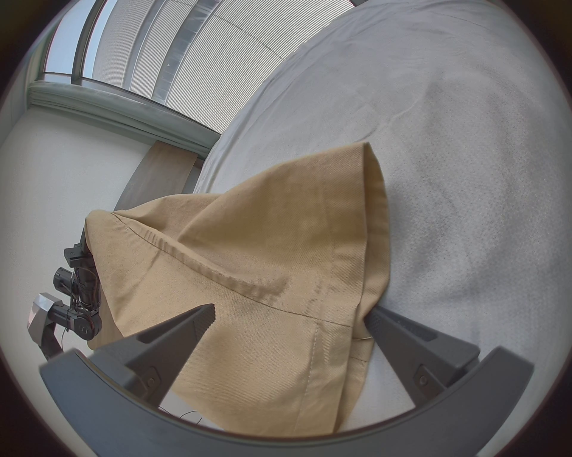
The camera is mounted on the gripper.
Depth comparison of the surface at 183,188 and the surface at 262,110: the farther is the surface at 183,188.
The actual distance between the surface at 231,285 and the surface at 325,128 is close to 17.4 centimetres.
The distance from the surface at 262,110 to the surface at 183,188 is 93.3 centimetres.
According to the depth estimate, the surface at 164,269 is 13.1 centimetres from the camera.
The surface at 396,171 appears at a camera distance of 7.9 centimetres.
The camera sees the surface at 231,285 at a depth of 11.5 centimetres.
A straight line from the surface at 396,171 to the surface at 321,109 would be 13.7 centimetres long.
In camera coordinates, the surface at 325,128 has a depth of 14.1 centimetres.
